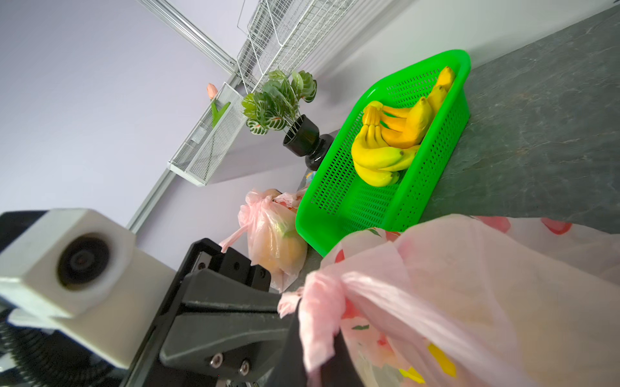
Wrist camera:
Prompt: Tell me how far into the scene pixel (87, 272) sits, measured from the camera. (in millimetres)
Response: 84

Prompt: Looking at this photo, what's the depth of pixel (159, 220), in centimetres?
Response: 64.0

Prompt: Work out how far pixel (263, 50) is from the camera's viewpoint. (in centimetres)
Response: 64.3

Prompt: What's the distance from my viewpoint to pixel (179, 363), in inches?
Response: 3.8

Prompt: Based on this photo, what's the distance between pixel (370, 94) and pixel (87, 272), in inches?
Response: 20.9

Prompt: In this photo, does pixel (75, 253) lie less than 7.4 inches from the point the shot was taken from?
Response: yes

